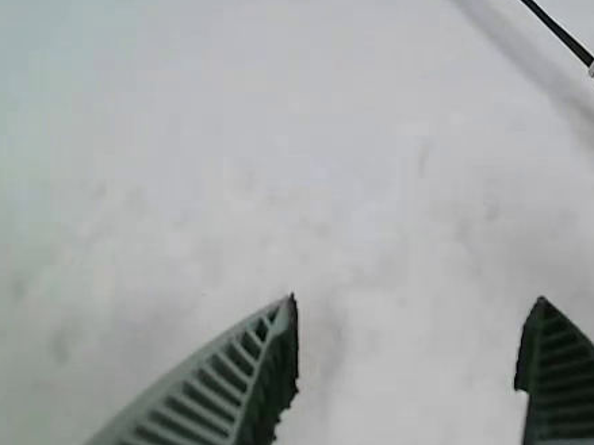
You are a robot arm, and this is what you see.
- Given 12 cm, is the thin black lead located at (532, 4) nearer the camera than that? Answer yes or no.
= No
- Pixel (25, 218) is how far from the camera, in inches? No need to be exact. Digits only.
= 9
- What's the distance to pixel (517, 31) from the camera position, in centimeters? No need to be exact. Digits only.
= 27
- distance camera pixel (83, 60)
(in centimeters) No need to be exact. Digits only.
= 28
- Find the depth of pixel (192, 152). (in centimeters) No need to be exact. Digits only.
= 24
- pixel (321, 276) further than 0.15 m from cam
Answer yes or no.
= Yes
